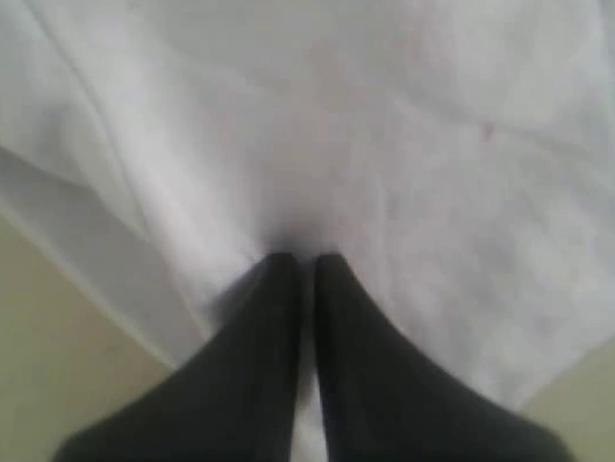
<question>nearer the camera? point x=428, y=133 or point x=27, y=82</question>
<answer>Point x=27, y=82 is closer to the camera.</answer>
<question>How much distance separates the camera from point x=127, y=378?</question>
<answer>Close to 145 millimeters.</answer>
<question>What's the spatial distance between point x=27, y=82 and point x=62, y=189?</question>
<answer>~24 millimeters</answer>
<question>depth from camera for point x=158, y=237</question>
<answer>Roughly 122 millimeters.</answer>
